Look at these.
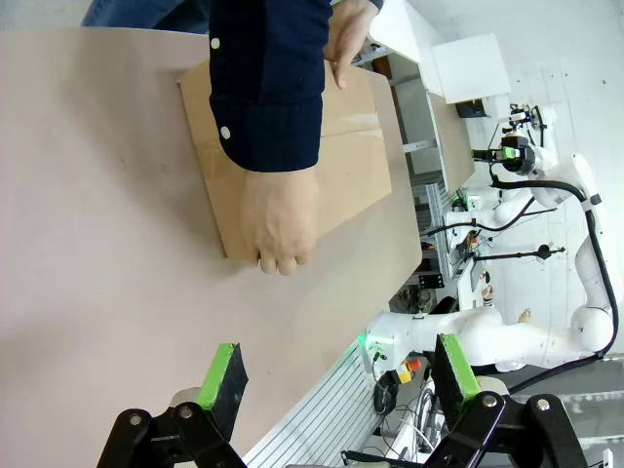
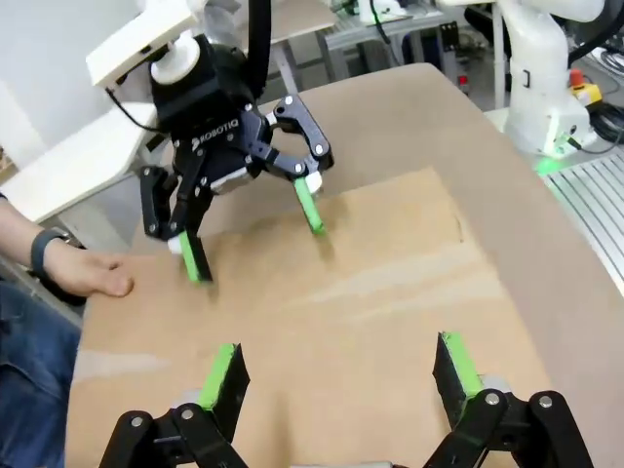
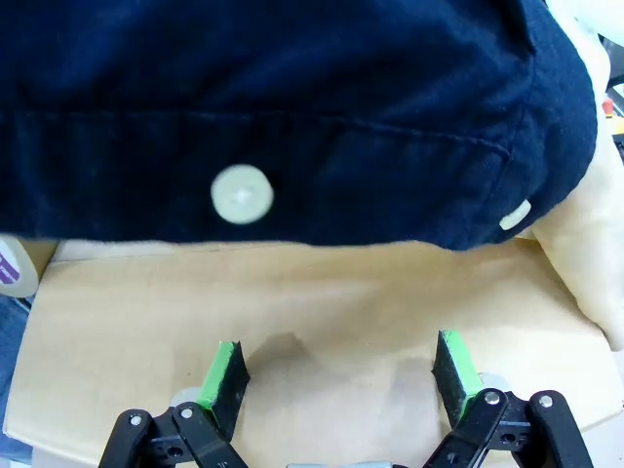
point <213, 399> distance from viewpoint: 117 millimeters.
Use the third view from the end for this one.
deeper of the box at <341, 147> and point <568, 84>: Point <568, 84>.
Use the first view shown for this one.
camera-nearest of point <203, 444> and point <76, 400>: Point <203, 444>.
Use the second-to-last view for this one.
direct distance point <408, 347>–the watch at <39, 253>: 377 millimeters.
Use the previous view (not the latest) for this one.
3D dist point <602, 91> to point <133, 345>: 1049 millimeters.
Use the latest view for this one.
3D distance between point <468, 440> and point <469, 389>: 29 millimeters.
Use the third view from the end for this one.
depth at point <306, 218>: 377 millimeters.
